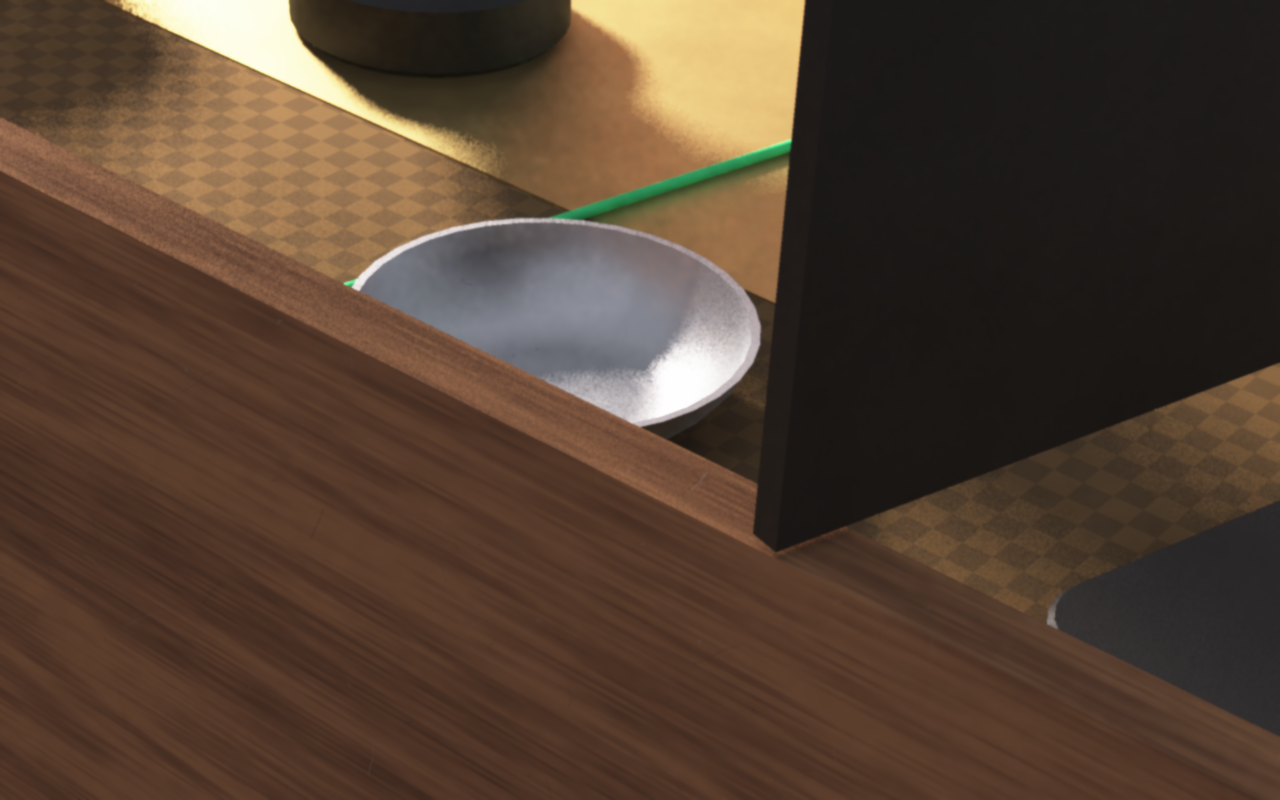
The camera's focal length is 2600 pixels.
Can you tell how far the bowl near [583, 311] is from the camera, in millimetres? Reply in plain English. 903 mm, roughly.
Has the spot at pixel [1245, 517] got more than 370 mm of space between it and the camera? Yes.
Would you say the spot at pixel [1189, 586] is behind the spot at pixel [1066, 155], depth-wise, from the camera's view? Yes.
